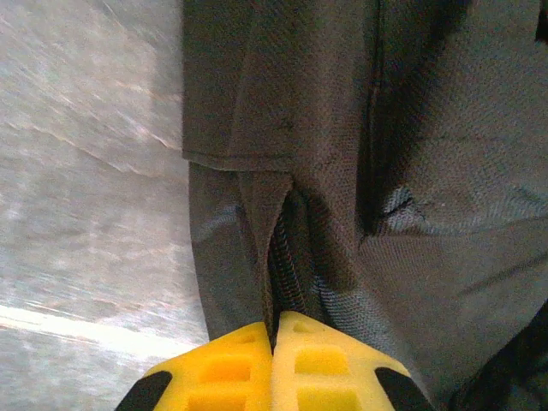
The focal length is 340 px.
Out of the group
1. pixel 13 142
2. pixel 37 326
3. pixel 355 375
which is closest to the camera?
pixel 355 375

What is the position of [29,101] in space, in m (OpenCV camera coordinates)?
(-0.114, -0.050, 0.159)

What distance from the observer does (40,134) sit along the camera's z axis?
0.16m

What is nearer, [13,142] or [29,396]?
[13,142]

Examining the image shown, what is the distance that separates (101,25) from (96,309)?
15.2cm

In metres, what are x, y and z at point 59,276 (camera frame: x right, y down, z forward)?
(-0.114, 0.038, 0.180)

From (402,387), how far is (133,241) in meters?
0.17

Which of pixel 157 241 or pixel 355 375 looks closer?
pixel 355 375

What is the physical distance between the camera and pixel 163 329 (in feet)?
0.69

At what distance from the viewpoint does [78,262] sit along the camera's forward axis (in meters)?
0.18

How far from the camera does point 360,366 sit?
2.61 inches

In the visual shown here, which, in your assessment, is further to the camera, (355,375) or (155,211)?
(155,211)

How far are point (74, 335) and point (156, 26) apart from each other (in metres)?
0.17

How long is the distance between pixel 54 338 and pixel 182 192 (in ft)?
0.35

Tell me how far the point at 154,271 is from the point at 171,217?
3.4 cm

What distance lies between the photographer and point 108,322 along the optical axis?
0.20 meters

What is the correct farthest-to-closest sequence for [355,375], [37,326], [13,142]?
1. [37,326]
2. [13,142]
3. [355,375]

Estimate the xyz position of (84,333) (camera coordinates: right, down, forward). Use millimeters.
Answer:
(-107, 73, 192)

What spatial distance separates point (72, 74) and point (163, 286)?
0.12 metres

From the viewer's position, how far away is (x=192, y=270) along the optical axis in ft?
0.69

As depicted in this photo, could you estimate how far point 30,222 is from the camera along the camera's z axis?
16.9cm

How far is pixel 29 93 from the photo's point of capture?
0.16m

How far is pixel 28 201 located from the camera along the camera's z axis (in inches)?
6.57
